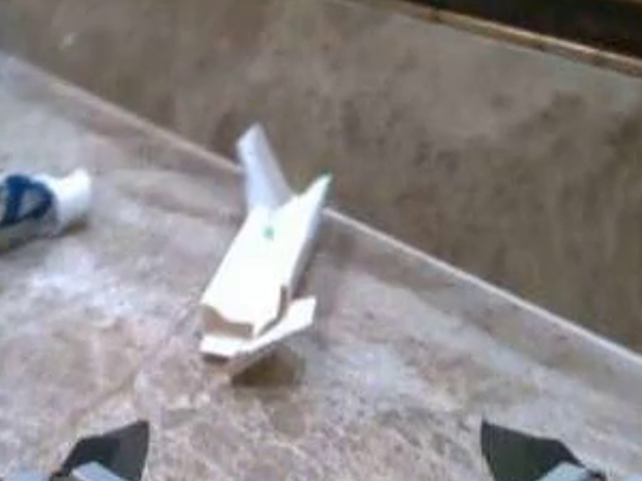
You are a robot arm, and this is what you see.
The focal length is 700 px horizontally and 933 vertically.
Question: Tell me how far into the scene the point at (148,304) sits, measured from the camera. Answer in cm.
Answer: 42.0

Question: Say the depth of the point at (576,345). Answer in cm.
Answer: 43.4

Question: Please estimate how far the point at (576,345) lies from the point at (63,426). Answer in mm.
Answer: 299

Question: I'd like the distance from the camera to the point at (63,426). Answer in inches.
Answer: 12.9

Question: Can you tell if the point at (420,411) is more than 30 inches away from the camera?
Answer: No.

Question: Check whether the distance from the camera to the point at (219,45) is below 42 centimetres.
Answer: No.

